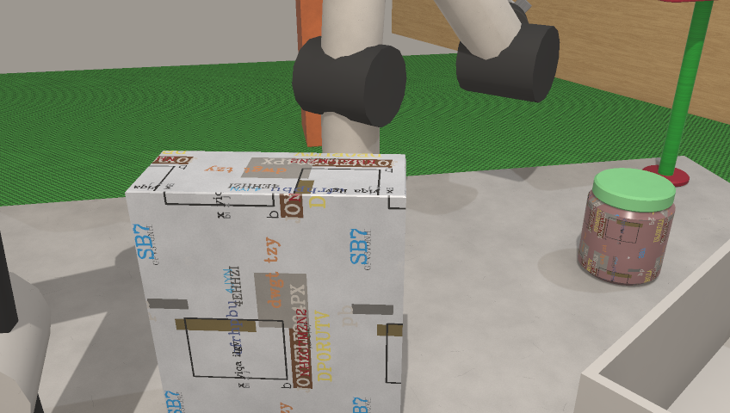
Depth of the jar from the viewer? Use a full sentence.
The jar lies at roughly 57.6 cm from the camera.
Estimate the real-world distance between the box at (274, 279) and the jar at (627, 225). Use a full sentence.
The 3D distance between the box at (274, 279) and the jar at (627, 225) comes to 35.9 cm.
I need the length of the jar. Use a full sentence.
The maximum extent of the jar is roughly 11.2 cm.
